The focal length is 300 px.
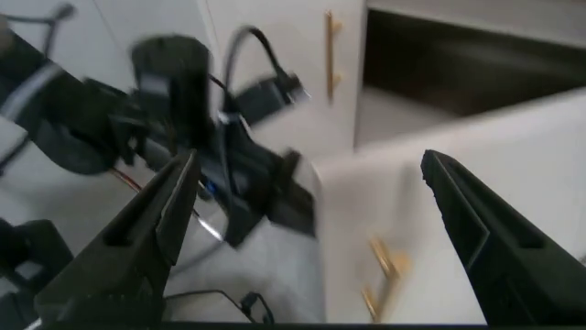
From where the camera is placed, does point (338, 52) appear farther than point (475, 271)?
Yes

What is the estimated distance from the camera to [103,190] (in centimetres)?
72.0

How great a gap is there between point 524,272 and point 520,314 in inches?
0.44

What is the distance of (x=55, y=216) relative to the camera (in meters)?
0.66

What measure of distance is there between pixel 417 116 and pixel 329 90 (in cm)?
26.8

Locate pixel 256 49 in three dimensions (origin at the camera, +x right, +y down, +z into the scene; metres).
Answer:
(-0.077, -0.252, 0.658)

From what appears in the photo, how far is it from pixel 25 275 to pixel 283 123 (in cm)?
58.2

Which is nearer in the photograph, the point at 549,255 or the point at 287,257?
the point at 549,255

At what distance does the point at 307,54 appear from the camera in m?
0.57

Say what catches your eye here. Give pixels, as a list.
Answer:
- door (531, 165)

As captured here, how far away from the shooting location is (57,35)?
538 mm

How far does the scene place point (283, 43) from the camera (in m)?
0.59

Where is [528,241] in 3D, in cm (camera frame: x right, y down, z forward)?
(6.2, 2.0, 7.8)

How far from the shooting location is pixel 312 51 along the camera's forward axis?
0.55 metres

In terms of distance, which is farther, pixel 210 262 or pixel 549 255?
pixel 210 262

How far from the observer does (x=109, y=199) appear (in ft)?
2.44

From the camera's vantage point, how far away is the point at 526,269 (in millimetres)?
70

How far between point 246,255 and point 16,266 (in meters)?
0.57
